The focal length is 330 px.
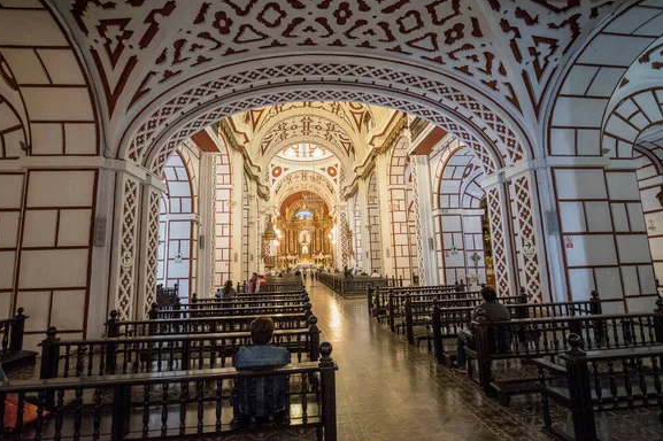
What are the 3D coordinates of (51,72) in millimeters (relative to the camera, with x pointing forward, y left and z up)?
(5813, 4875, 2566)

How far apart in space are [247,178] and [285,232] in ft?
72.7

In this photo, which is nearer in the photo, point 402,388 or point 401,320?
point 402,388

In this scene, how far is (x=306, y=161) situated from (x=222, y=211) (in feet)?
55.1

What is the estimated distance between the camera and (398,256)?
16125 mm

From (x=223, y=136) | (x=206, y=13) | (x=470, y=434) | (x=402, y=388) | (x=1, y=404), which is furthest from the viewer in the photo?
(x=223, y=136)

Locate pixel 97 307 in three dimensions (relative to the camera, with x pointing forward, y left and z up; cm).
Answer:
(595, 418, -155)

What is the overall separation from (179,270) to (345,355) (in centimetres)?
826

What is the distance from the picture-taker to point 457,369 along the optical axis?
4.68 metres

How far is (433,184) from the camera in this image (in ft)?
44.0

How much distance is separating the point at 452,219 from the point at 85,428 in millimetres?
12604

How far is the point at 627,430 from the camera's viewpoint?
2819mm

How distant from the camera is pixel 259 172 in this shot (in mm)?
21299

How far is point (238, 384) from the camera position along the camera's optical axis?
107 inches

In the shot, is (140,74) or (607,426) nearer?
(607,426)

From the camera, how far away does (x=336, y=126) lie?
22.1m

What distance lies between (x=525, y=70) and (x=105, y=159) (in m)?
8.45

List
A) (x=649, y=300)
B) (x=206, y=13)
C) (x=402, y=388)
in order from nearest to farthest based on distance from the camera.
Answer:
(x=402, y=388) → (x=206, y=13) → (x=649, y=300)

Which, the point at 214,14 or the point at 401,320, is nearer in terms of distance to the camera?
the point at 214,14

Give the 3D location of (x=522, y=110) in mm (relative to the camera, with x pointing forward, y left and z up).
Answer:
(7243, -4121, 2370)

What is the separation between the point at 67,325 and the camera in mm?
5793

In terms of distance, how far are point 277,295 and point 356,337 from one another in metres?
2.47

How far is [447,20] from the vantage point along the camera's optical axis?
6.12 metres
